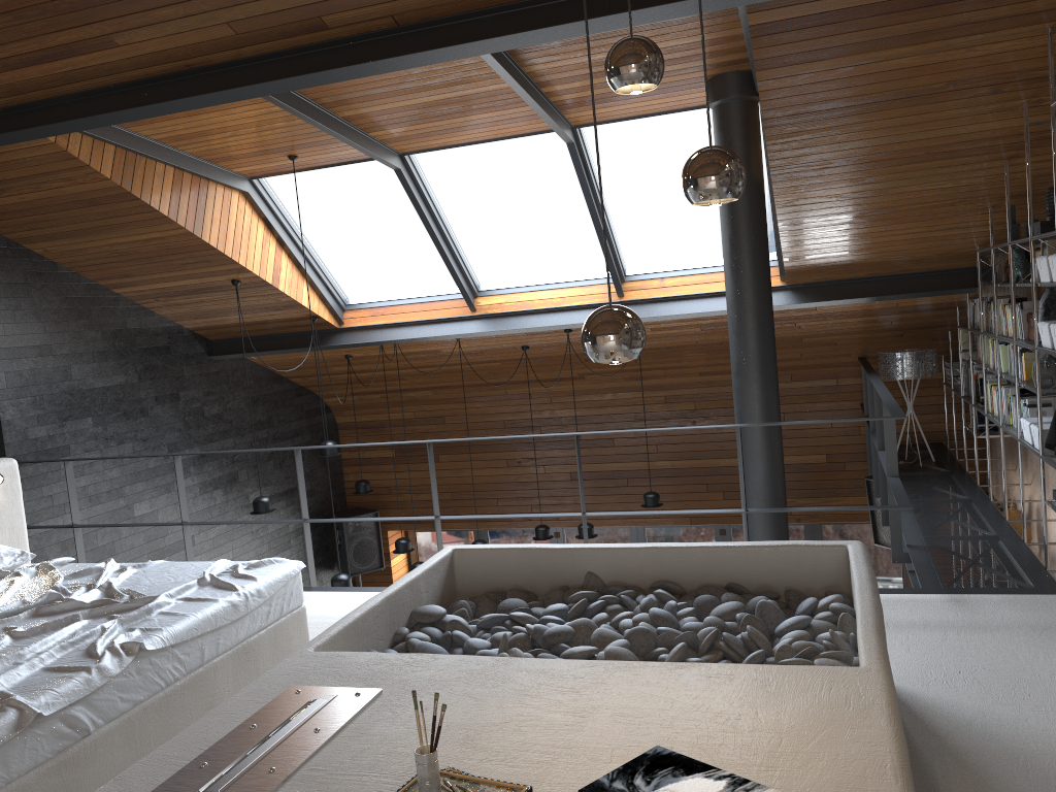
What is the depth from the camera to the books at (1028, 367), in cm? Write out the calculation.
Edge pixels: (1027, 350), (1029, 380)
True size across the view ≈ 18.0 cm
Size in the image = √((1029 − 1027)² + (380 − 350)²) = 30 px
Focal length ≈ 910 px
Depth = focal length × true size / size in the image = 910 × 18.0 / 30 = 546.0 cm
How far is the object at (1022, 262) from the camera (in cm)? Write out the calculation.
Edge pixels: (1018, 246), (1022, 282)
True size across the view ≈ 21.6 cm
Size in the image = √((1022 − 1018)² + (282 − 246)²) = 36 px
Depth = focal length × true size / size in the image = 910 × 21.6 / 36 = 546.0 cm
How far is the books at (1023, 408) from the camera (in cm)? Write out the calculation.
Edge pixels: (1013, 394), (1013, 425)
True size across the view ≈ 19.5 cm
Size in the image = 425 − 394 = 31 px
Depth = focal length × true size / size in the image = 910 × 19.5 / 31 = 572.4 cm
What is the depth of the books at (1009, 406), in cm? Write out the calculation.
Edge pixels: (1008, 386), (1009, 426)
True size across the view ≈ 26.0 cm
Size in the image = √((1009 − 1008)² + (426 − 386)²) = 40 px
Depth = focal length × true size / size in the image = 910 × 26.0 / 40 = 591.5 cm
